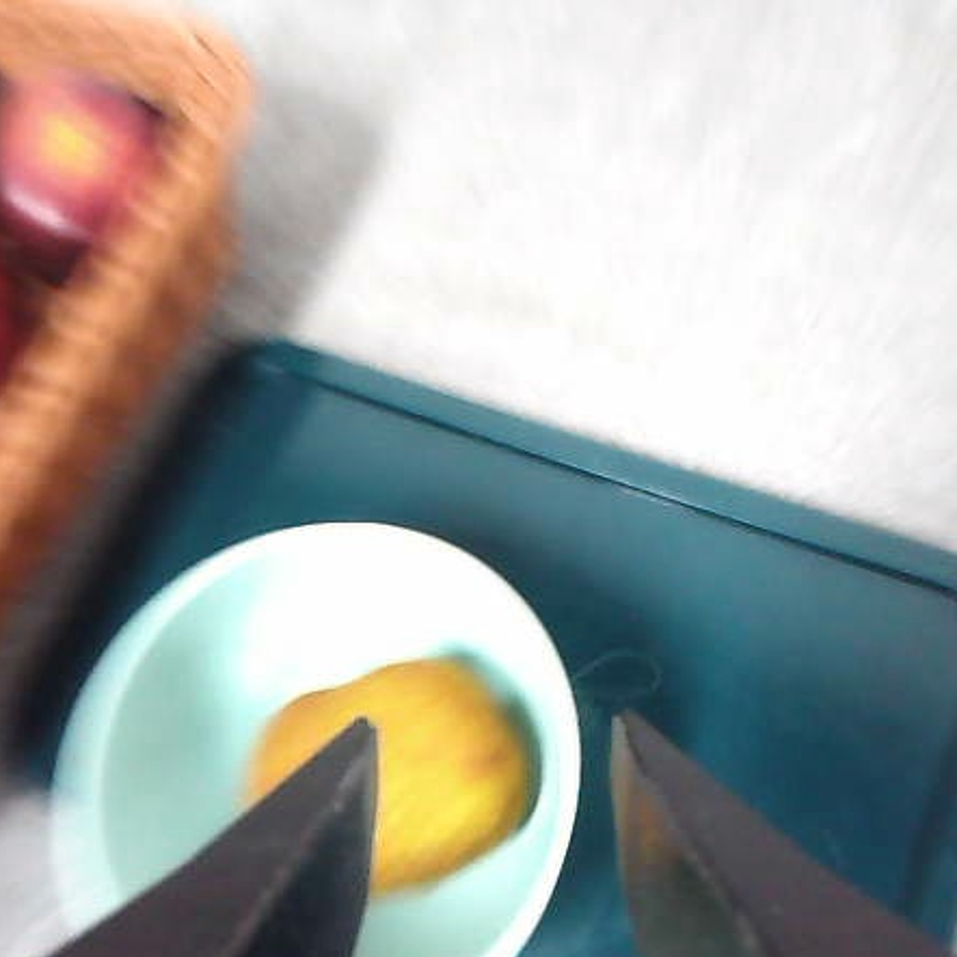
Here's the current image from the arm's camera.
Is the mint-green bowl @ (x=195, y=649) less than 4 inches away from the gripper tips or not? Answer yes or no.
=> no
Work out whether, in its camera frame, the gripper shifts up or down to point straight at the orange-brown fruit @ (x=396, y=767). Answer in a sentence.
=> In the wrist camera frame, the gripper points at the orange-brown fruit @ (x=396, y=767) by going down.
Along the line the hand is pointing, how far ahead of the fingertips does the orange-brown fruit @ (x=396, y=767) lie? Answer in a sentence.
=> The axial distance from the jaws to the orange-brown fruit @ (x=396, y=767) is 3.6 inches.
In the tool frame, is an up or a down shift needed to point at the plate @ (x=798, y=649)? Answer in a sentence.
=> In gripper coordinates, pointing straight at the plate @ (x=798, y=649) requires the gripper to move down.
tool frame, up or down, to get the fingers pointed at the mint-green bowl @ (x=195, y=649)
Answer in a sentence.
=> For pointing at the mint-green bowl @ (x=195, y=649), the required vertical shift in gripper coordinates is down.
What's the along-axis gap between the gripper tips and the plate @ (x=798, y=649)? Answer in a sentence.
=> To be level with the plate @ (x=798, y=649), the gripper must still advance 5.2 inches.
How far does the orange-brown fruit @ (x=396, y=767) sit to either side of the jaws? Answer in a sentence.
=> The off-center distance of the orange-brown fruit @ (x=396, y=767) from the gripper centerline is 0.9 inches to the left.
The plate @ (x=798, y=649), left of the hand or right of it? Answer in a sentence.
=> To line up with the plate @ (x=798, y=649), the gripper must shift right.
